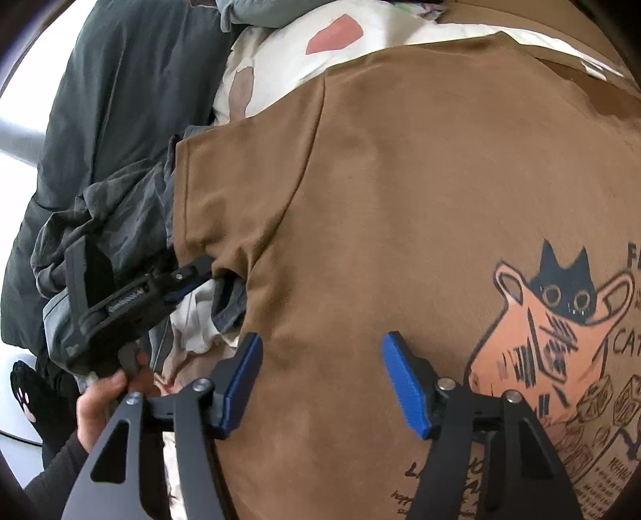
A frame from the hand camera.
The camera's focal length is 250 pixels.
Prompt: Estimate, in the real 3D scene, the distance from pixel (273, 472) to the brown T-shirt at pixel (400, 180).
A) 12.1 centimeters B) 44.5 centimeters C) 23.2 centimeters D) 85.3 centimeters
Response: C)

Prompt: does the brown T-shirt at pixel (400, 180) sit further than 20 centimeters away from the lens
A) No B) Yes
Response: A)

Prompt: Say the depth of pixel (273, 472).
A) 14.1 centimeters B) 8.1 centimeters
Response: A)

Prompt: Estimate the distance that separates pixel (327, 63) and pixel (202, 164).
A) 12.4 centimeters B) 8.3 centimeters C) 18.6 centimeters
Response: C)

Prompt: Pixel (327, 63) or pixel (444, 173): which one is nearer the camera?
A) pixel (327, 63) B) pixel (444, 173)
Response: B)

Prompt: Let me check the distance from pixel (153, 207) to pixel (176, 328).
A) 11.0 centimeters B) 27.2 centimeters C) 17.3 centimeters D) 7.0 centimeters
Response: C)

